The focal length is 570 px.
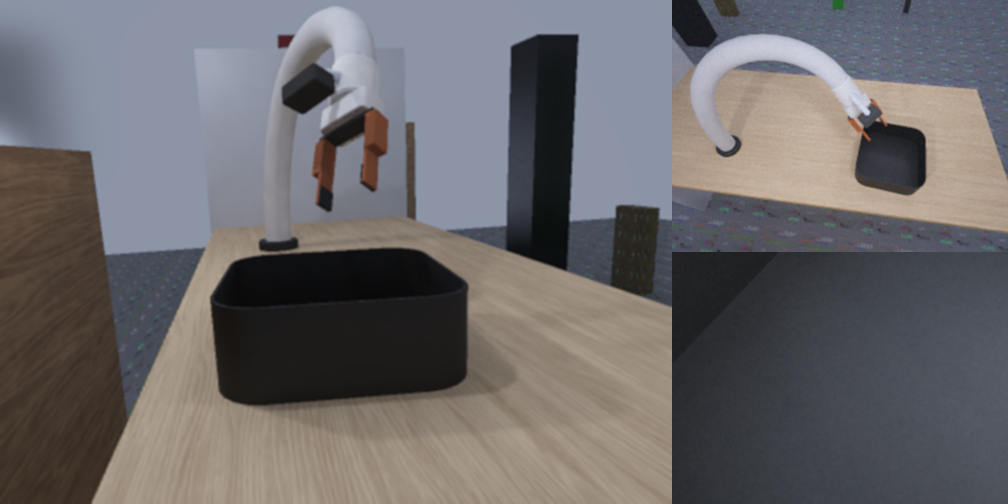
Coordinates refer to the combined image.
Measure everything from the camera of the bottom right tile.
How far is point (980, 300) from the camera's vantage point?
0.268 meters

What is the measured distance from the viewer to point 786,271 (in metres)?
0.309

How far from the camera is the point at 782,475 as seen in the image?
10.98 inches

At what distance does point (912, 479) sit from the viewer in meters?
0.258

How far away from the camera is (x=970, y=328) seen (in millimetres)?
266

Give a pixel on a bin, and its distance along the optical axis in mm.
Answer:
(885, 364), 276 mm
